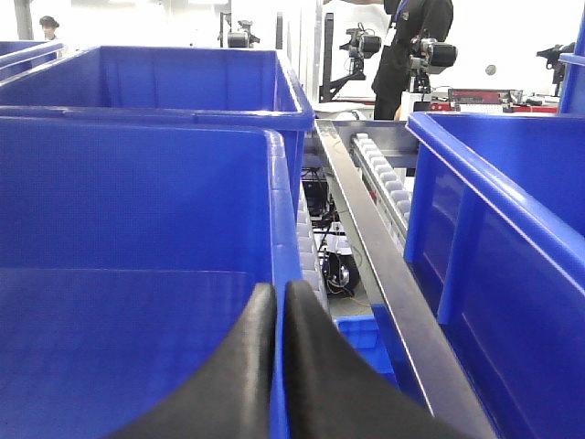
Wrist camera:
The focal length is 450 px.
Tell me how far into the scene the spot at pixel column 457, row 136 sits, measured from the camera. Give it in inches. 18.2 in
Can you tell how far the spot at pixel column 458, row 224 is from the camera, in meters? 0.378 m
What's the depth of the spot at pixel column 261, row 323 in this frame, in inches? 3.6 in
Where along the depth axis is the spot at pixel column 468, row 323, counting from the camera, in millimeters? 387 mm
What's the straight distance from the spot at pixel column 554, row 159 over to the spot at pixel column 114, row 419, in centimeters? 48.3 cm
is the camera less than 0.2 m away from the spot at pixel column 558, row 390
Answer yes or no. No
